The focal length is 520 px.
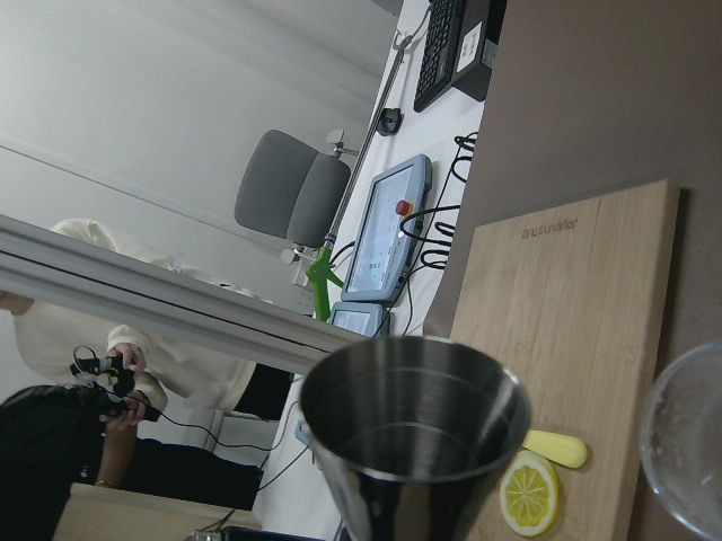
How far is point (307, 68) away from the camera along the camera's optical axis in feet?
8.564

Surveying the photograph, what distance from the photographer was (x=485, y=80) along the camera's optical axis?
907 millimetres

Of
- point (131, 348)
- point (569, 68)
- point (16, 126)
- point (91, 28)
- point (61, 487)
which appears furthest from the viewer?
point (91, 28)

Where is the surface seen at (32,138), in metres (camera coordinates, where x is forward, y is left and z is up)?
(2.229, 1.405, 0.579)

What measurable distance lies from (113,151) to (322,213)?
990 millimetres

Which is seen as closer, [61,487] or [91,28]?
[61,487]

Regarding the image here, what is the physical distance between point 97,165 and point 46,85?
391 millimetres

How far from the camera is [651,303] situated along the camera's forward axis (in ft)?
1.288

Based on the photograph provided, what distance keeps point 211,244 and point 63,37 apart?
1099 mm

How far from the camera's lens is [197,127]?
252.5 cm

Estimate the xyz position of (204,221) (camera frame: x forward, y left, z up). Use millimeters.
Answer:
(2511, 751, 250)

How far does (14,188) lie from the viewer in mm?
2189

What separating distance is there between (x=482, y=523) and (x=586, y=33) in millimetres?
531

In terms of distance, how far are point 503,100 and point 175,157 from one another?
2.095 metres

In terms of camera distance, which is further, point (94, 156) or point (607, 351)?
point (94, 156)

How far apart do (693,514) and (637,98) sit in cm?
43.7

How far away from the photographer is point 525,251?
533 mm

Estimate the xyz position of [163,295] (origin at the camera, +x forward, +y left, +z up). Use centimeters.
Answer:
(50.2, 19.0, -2.1)

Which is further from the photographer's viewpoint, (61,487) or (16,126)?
(16,126)

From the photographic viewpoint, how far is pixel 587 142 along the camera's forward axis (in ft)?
1.746

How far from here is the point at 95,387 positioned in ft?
3.497

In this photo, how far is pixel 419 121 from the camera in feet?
3.834

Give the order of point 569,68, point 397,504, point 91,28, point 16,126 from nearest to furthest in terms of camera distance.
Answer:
1. point 397,504
2. point 569,68
3. point 16,126
4. point 91,28
